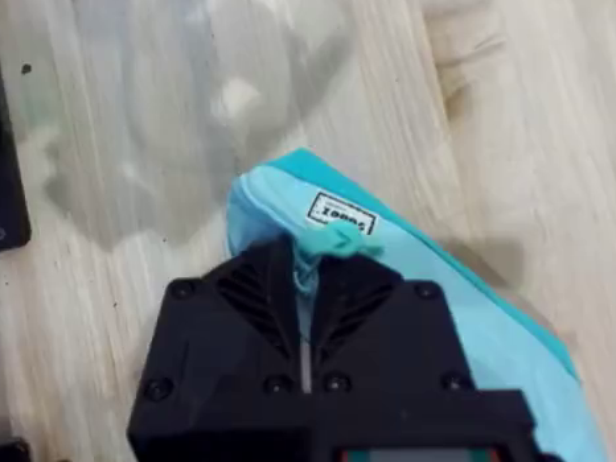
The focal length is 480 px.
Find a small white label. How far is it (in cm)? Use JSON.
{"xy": [331, 209], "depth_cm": 21.3}
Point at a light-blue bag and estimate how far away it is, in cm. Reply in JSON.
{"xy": [292, 196], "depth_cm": 21.4}
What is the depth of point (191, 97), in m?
0.32
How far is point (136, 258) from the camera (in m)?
0.32
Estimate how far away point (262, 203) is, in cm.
21.2
